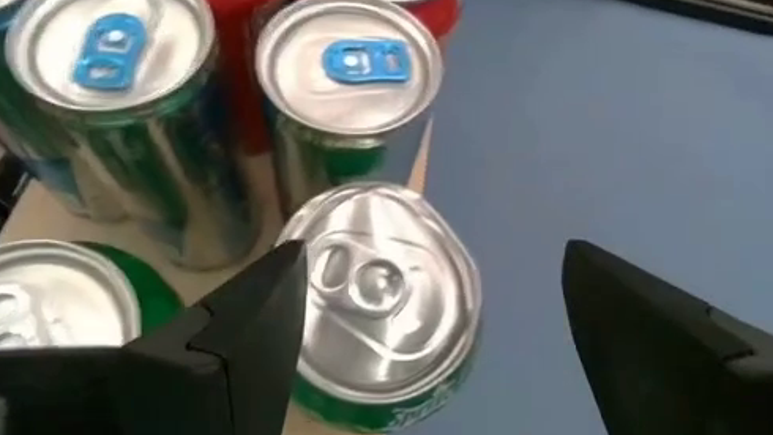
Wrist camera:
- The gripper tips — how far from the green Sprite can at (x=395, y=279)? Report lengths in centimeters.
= 1.0
